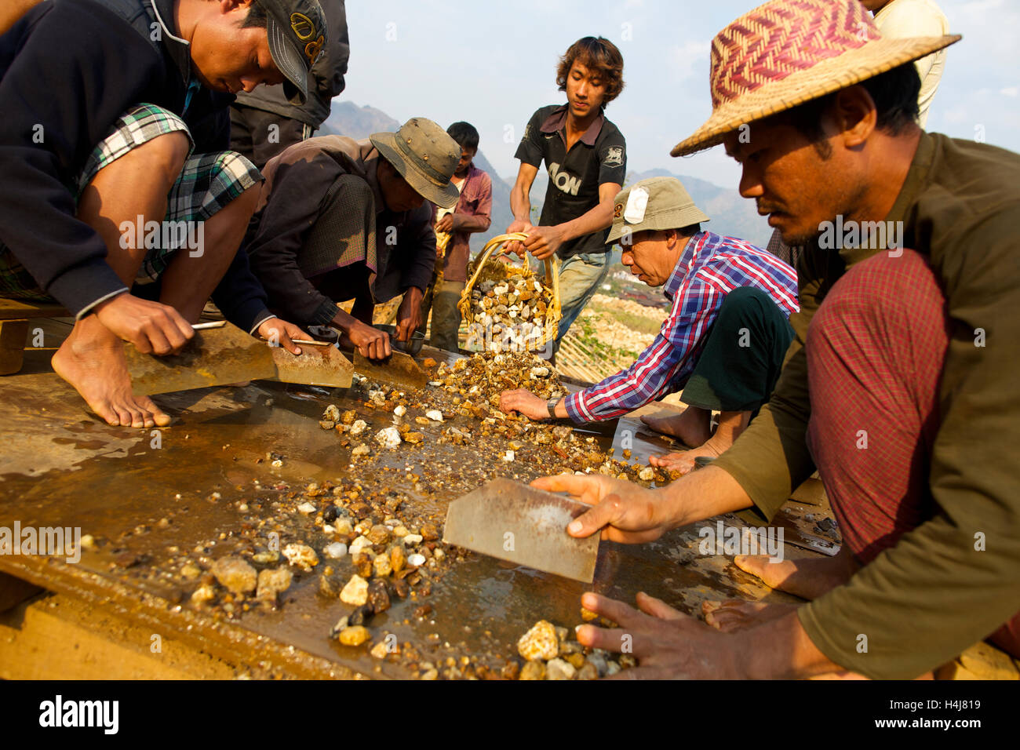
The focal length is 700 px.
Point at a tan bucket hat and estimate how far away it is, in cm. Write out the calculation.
Pixel: (653, 207)
Opposite edges: (613, 214), (693, 201)
Apparent size = sqrt((693 - 613)**2 + (214 - 201)**2) = 81 px
Real size ~ 23.1 cm
Depth = focal length * real size / apparent size = 700 * 23.1 / 81 = 199.6 cm
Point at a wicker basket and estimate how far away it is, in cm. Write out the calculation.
Pixel: (505, 325)
Opposite edges: (489, 240), (527, 350)
Apparent size = sqrt((527 - 489)**2 + (350 - 240)**2) = 116 px
Real size ~ 43.0 cm
Depth = focal length * real size / apparent size = 700 * 43.0 / 116 = 259.5 cm
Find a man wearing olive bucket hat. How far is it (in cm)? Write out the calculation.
Pixel: (354, 227)
Opposite edges: (295, 319), (424, 118)
Apparent size = sqrt((424 - 295)**2 + (319 - 118)**2) = 239 px
Real size ~ 74.5 cm
Depth = focal length * real size / apparent size = 700 * 74.5 / 239 = 218.2 cm
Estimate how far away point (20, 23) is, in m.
1.31
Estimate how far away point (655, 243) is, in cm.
205.6
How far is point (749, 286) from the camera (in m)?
1.91
